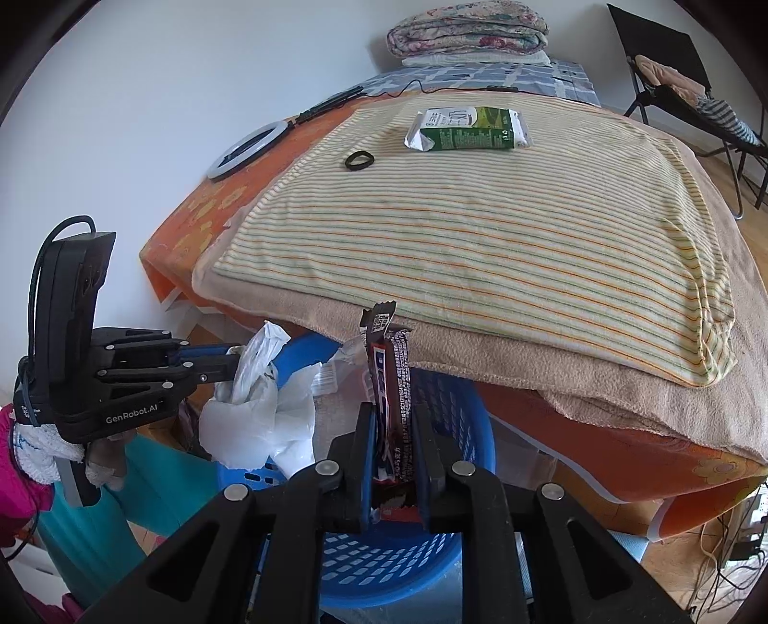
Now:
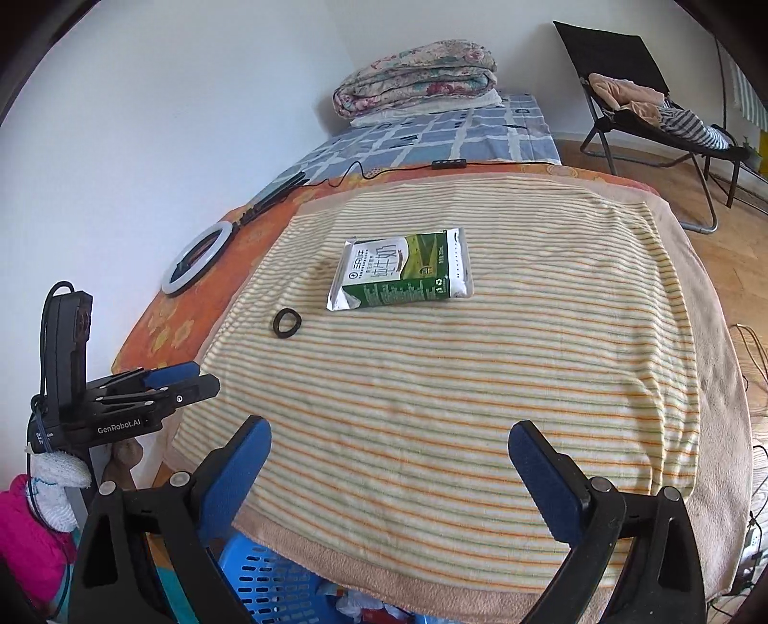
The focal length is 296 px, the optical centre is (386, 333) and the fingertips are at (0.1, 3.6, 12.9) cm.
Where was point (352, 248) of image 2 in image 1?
[427, 111]
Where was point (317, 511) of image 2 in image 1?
[388, 281]
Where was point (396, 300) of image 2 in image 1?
[467, 144]
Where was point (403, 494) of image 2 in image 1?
[484, 258]
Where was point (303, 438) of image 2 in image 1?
[377, 226]
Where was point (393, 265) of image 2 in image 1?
[464, 122]
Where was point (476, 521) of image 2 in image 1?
[558, 284]
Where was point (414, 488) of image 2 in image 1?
[493, 255]
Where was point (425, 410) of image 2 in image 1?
[499, 203]
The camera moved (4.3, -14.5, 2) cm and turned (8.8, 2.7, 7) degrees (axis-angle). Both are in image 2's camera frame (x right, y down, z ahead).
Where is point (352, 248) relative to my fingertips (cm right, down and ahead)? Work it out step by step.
Same point in image 1: (427, 111)
Lens distortion: too large to triangulate
Depth ≈ 32.0 cm
Right of the camera ≈ -3.8 cm
Down from the camera ≈ -9.5 cm
From the fingertips = (right, down, depth) - fingertips = (-3.8, -9.5, 32.0) - (0.1, 3.6, 12.9) = (-3.9, -13.1, 19.1) cm
Would the fingertips close on that exact spot? no
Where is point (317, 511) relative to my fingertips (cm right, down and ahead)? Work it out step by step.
Same point in image 1: (388, 281)
Lens distortion: too large to triangulate
Depth ≈ 19.7 cm
Right of the camera ≈ -5.4 cm
Down from the camera ≈ 14.0 cm
From the fingertips = (right, down, depth) - fingertips = (-5.4, 14.0, 19.7) - (0.1, 3.6, 12.9) = (-5.5, 10.4, 6.8) cm
Would the fingertips close on that exact spot? no
